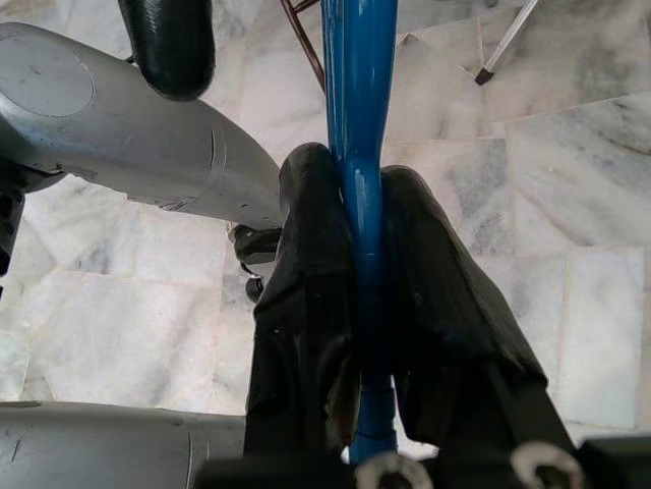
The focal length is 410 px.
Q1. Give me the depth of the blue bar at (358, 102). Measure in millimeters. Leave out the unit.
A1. 70

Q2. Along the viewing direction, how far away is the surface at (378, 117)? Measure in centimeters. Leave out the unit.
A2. 7.2

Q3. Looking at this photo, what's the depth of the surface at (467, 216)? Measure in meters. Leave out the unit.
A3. 0.857

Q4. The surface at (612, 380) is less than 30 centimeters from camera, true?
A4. No.

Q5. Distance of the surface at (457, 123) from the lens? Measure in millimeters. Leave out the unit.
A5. 925

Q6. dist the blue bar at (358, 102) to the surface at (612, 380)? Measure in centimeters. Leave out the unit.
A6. 81.8

